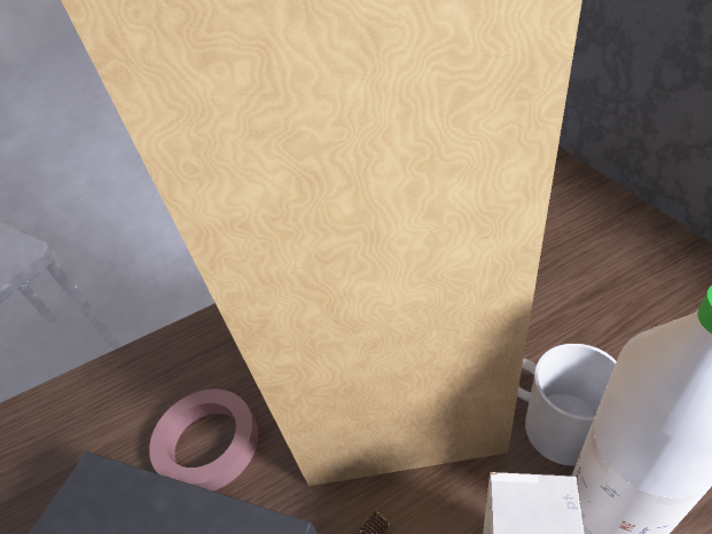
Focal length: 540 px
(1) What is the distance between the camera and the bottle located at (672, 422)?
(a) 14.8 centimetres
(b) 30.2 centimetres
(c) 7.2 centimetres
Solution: (b) 30.2 centimetres
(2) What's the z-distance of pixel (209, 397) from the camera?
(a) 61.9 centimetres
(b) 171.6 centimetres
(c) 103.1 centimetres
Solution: (a) 61.9 centimetres
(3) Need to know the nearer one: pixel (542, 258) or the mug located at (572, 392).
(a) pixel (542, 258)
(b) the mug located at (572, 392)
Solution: (b) the mug located at (572, 392)
